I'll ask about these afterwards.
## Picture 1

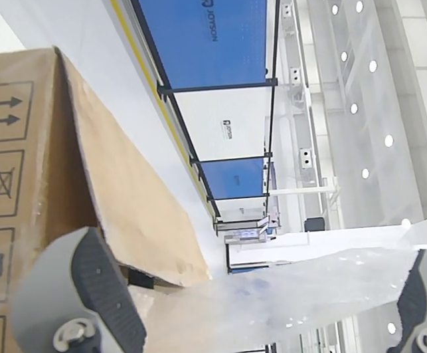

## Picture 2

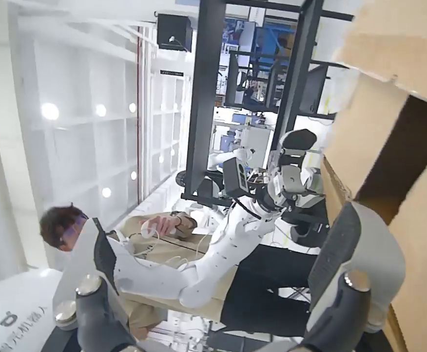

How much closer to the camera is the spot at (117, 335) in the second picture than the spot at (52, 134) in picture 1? 0.11 m
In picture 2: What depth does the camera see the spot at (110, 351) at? 0.06 m
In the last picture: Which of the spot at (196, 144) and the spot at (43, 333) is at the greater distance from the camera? the spot at (196, 144)
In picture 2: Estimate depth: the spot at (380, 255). 0.08 m
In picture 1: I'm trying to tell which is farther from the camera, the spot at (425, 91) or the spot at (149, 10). the spot at (425, 91)
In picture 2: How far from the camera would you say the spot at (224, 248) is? 0.60 m
